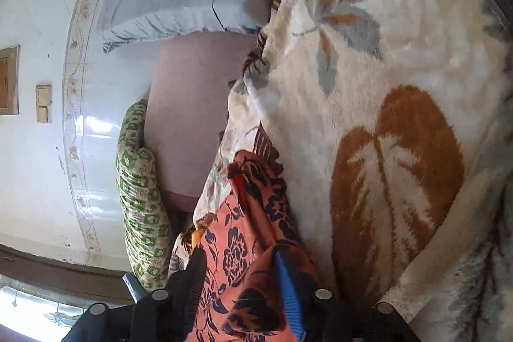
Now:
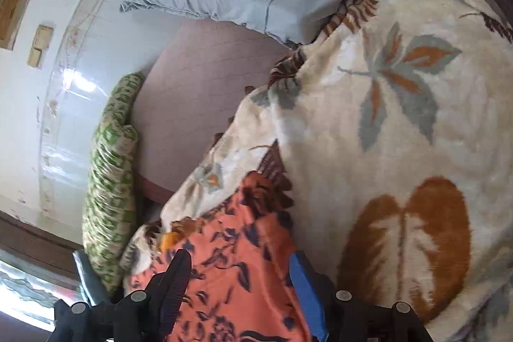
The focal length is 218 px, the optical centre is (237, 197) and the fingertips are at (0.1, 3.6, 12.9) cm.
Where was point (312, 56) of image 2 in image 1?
[270, 34]
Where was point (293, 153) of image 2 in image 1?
[271, 122]
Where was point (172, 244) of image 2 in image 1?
[199, 240]
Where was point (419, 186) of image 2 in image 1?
[383, 105]
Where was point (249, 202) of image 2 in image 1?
[241, 176]
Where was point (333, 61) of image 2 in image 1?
[289, 30]
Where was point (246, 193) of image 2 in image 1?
[235, 170]
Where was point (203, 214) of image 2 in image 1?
[220, 205]
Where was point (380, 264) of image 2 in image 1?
[366, 197]
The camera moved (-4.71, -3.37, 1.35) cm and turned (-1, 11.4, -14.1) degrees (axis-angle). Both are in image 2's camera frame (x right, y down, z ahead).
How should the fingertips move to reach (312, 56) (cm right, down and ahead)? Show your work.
Match in image 1: (270, 34)
Lens distortion: large, but it has little effect on this depth
With the camera's turn undone = (270, 34) rotated by (1, -11.4, 14.1) degrees = (265, 40)
Disparity in x = 265 - 312 = -47 px
Pixels from centre = 265 - 237 = 28 px
Depth = (focal length * move right - pixels from centre * move ahead) / disparity = (218 * (-4.71) - 28 * 1.35) / (-47) = (-1026.78 - 37.8) / (-47) = -1064.58 / (-47) = 22.7 cm
Right of the camera: about 9.8 cm
Down from the camera: about -18.2 cm
Offset = (right, down, depth) - fingertips = (9.8, -18.2, 22.7) - (0.1, 3.6, 12.9) = (9.7, -21.8, 9.8) cm
Between the fingers? no
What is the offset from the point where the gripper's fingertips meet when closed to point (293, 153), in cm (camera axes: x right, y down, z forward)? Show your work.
Match in image 1: (271, 122)
Lens distortion: small
With the camera's turn undone = (271, 122) rotated by (1, -11.4, 14.1) degrees = (245, 124)
Disparity in x = 245 - 293 = -48 px
Pixels from centre = 245 - 237 = 8 px
Depth = (focal length * move right - pixels from centre * move ahead) / disparity = (218 * (-4.71) - 8 * 1.35) / (-48) = (-1026.78 - 10.8) / (-48) = -1037.58 / (-48) = 21.6 cm
Right of the camera: about 5.8 cm
Down from the camera: about -4.5 cm
Offset = (right, down, depth) - fingertips = (5.8, -4.5, 21.6) - (0.1, 3.6, 12.9) = (5.7, -8.1, 8.7) cm
Between the fingers? no
